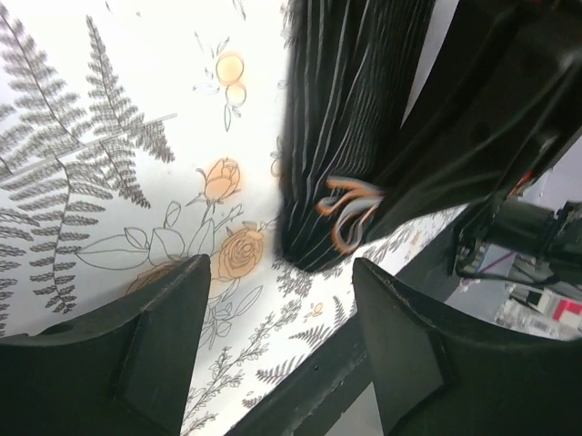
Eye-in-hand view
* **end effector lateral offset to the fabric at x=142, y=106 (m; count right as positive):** -0.05
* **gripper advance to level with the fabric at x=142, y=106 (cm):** 2
